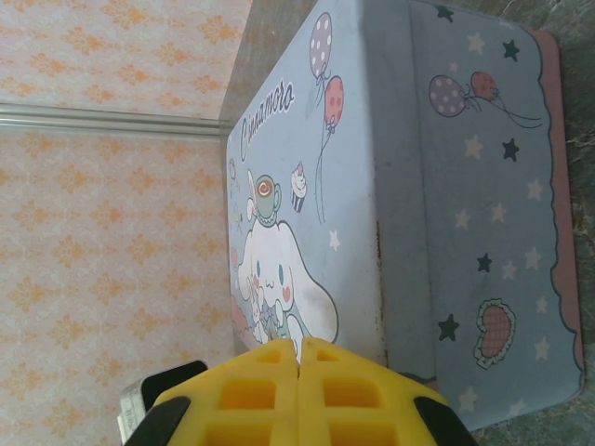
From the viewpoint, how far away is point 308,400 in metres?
0.063

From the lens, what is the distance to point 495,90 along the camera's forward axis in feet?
0.335

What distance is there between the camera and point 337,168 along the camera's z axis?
9.7cm

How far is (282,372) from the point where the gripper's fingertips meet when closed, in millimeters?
21

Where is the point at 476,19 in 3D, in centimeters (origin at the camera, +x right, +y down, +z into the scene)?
(4.9, -5.7, 10.1)

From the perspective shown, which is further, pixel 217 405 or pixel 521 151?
pixel 521 151

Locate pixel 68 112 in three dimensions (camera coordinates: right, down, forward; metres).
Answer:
(-0.451, -0.208, 0.697)

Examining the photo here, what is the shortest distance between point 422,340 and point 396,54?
0.070 meters

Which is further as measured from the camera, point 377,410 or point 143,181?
point 143,181

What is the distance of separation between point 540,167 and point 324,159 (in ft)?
0.213

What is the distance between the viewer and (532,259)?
0.104 metres

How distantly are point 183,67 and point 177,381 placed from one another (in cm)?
55.8

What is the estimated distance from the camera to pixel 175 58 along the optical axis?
588 mm

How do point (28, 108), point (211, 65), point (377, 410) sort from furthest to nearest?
1. point (28, 108)
2. point (211, 65)
3. point (377, 410)

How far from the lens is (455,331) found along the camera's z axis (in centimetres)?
9.2

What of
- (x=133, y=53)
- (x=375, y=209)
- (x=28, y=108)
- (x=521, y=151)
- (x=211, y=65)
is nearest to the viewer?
(x=375, y=209)

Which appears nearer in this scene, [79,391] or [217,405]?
[217,405]

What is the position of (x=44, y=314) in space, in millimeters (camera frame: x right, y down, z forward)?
(-452, 166, 633)

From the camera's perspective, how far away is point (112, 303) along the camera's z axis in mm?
673

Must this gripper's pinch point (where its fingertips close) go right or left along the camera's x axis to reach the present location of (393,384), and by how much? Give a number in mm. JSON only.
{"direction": "right", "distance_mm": 17}

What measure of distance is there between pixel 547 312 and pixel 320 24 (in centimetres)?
10.6

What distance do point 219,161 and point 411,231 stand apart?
764mm

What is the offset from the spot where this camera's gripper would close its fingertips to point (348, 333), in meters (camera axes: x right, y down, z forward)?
(0.012, -0.006, 0.002)

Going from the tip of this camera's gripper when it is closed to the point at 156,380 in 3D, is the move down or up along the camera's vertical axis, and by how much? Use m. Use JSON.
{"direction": "down", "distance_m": 0.052}

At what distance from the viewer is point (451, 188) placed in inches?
3.71

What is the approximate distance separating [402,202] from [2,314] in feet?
2.515

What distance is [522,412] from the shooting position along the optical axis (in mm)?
101
